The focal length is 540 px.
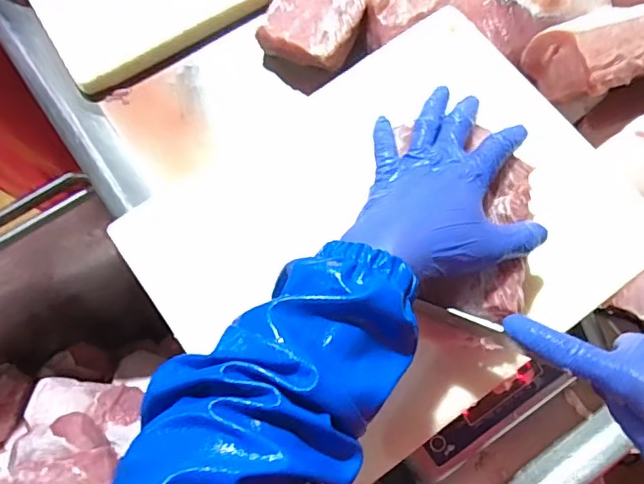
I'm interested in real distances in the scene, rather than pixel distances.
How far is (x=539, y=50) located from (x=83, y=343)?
3.220 feet

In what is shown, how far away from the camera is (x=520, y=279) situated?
1.182ft

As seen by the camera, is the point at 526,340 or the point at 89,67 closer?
the point at 526,340

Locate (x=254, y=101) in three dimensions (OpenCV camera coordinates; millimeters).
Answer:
(-71, -160, 679)

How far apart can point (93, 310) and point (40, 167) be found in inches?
10.59

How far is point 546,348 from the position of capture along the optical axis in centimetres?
29.4

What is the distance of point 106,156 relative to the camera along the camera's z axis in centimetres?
67.2

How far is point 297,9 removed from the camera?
2.164ft

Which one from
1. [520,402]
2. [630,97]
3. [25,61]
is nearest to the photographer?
[520,402]

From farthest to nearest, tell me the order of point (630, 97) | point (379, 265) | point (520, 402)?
point (630, 97), point (520, 402), point (379, 265)

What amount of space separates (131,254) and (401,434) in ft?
0.892

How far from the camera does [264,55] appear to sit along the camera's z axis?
70.8cm

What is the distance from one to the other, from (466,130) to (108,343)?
3.201ft

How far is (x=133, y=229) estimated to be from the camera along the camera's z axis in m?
0.504

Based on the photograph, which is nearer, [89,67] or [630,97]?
[630,97]

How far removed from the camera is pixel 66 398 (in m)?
0.984

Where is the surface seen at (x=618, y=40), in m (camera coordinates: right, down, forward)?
(0.287, -0.195, 0.500)

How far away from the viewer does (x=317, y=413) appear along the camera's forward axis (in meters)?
0.248

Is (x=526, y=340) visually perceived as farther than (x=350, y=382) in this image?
Yes

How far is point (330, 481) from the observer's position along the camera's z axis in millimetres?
251

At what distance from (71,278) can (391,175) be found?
0.840 m

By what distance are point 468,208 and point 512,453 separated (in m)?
0.293

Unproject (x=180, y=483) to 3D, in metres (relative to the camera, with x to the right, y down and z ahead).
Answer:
(-0.056, 0.098, 0.221)
